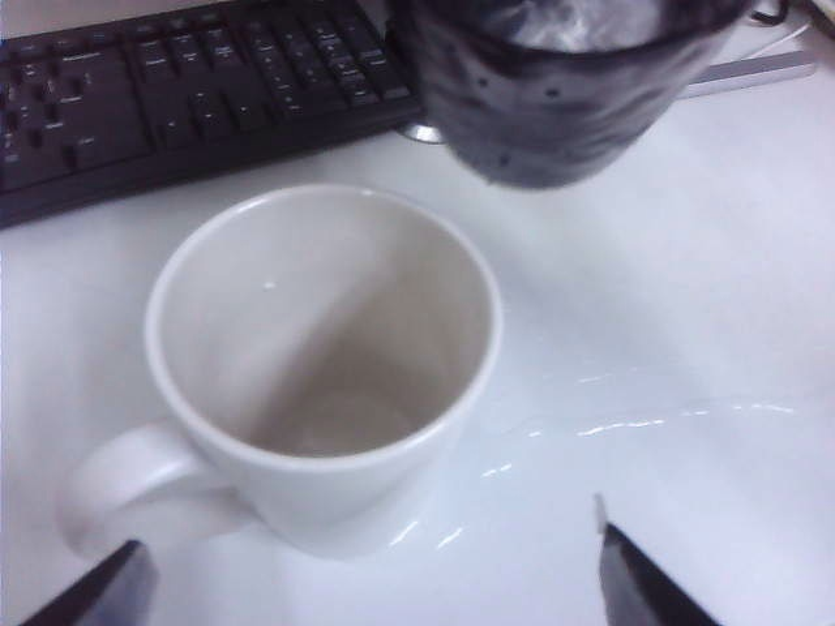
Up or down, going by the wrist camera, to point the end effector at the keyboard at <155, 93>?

up

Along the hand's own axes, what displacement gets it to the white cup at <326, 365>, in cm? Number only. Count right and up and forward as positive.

(-3.2, -5.0, 12.7)

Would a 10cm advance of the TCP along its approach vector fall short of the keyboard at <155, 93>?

Yes

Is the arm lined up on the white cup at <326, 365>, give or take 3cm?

No

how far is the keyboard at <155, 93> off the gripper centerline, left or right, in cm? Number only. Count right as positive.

-14.3

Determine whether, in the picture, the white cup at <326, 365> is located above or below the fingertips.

Above

